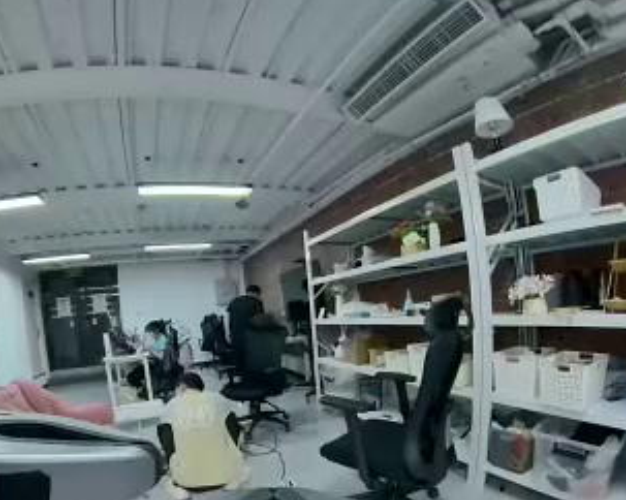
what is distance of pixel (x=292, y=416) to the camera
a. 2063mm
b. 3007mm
b
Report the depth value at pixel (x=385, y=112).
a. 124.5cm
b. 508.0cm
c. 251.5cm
c
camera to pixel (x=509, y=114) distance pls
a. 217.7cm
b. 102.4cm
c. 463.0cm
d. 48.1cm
a
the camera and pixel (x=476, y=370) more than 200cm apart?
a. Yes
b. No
b
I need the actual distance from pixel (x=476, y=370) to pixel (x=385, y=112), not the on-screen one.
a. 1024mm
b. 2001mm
b
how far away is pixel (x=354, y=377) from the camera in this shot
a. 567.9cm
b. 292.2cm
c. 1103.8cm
b
